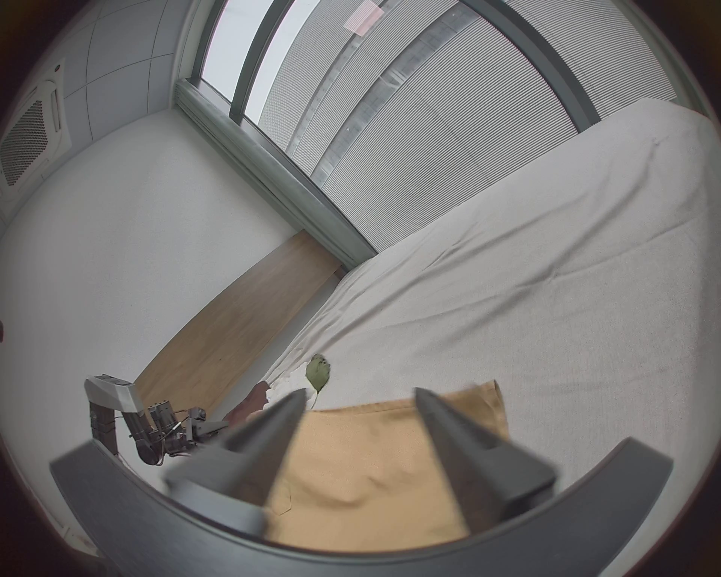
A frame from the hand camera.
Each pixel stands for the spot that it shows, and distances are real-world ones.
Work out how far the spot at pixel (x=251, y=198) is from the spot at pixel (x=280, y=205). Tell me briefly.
The distance is about 250 millimetres.
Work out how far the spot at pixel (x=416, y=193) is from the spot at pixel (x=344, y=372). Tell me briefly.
The distance is about 930 millimetres.
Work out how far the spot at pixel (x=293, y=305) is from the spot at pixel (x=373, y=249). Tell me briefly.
The distance is about 641 millimetres.
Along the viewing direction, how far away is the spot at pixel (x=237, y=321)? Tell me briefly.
It's roughly 930 millimetres from the lens.
